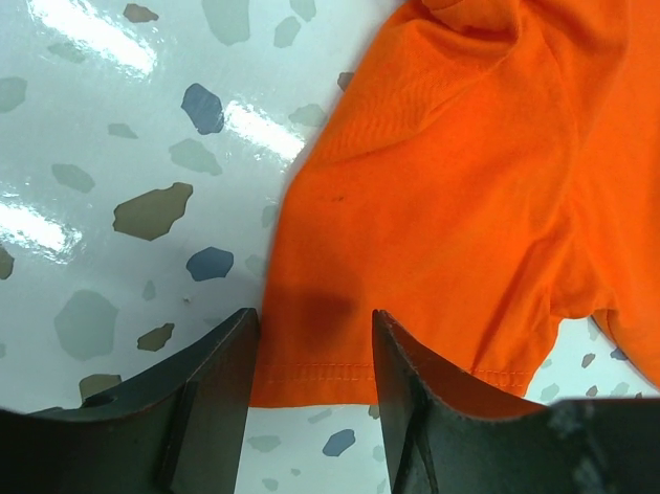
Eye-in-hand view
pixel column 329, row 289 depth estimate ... 16 centimetres
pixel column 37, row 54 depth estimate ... 11 centimetres
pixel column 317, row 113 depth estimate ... 15 centimetres
